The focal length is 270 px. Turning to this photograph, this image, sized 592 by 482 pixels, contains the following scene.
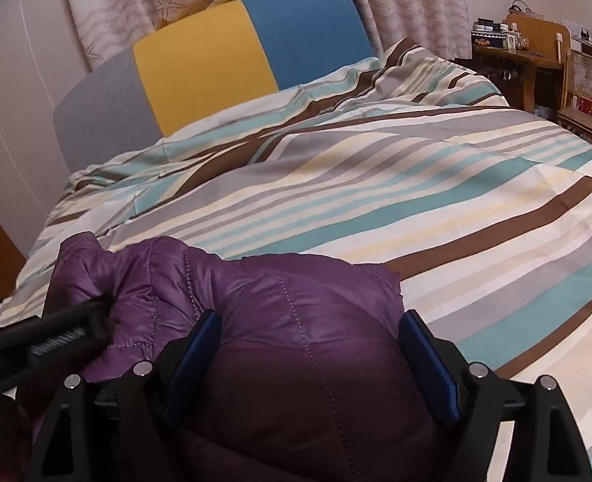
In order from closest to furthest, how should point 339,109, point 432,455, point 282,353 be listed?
point 432,455 < point 282,353 < point 339,109

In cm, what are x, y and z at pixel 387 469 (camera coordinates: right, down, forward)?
(2.8, 7.1, 5.9)

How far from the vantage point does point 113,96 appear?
629mm

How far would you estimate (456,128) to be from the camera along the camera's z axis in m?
0.256

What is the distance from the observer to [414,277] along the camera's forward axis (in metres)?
0.154

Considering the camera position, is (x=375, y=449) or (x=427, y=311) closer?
(x=375, y=449)

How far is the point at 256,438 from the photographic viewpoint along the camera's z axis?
2.91 inches

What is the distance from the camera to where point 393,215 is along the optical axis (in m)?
0.195

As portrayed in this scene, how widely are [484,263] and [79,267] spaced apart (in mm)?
277

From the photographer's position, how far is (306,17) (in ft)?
2.202

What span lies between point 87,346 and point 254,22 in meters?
0.914

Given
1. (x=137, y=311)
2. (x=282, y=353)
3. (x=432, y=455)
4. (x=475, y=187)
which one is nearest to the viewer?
(x=432, y=455)

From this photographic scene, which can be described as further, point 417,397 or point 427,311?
point 427,311

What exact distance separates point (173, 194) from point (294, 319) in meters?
0.309

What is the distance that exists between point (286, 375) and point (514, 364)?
0.114m

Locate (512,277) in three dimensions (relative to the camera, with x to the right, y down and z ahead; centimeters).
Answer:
(13.3, 2.2, 12.9)

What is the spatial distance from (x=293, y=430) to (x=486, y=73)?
62.70 inches

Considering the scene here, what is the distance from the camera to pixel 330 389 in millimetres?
85

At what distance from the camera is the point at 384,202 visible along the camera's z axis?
0.208m

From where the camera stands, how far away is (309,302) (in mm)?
111

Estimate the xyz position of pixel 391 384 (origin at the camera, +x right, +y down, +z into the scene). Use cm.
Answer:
(3.4, 5.1, 8.4)

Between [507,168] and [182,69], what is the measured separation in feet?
2.768

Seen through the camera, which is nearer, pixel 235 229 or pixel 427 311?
pixel 427 311
